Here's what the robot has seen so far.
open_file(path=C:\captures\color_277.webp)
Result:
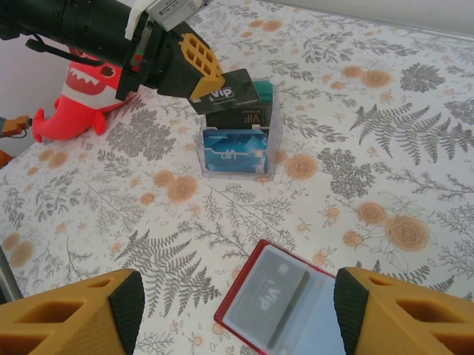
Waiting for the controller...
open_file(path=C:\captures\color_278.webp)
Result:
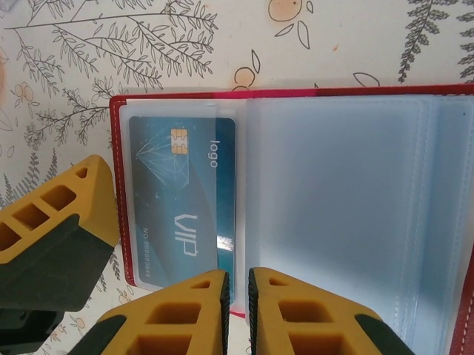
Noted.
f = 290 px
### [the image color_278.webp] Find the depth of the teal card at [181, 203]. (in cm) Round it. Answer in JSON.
{"result_cm": 13}

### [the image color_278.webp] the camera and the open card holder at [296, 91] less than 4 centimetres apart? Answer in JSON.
{"result": false}

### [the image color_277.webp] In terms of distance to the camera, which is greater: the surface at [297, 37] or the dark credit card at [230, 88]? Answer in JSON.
{"result": "surface at [297, 37]"}

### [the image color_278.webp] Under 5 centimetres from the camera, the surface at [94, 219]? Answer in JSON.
{"result": false}

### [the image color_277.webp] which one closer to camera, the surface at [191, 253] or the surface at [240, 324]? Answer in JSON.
{"result": "surface at [240, 324]"}

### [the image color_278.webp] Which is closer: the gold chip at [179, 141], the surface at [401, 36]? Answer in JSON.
{"result": "surface at [401, 36]"}

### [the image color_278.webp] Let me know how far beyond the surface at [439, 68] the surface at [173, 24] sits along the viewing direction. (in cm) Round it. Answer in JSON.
{"result_cm": 4}

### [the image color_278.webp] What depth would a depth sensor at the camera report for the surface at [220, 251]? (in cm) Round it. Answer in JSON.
{"result_cm": 13}

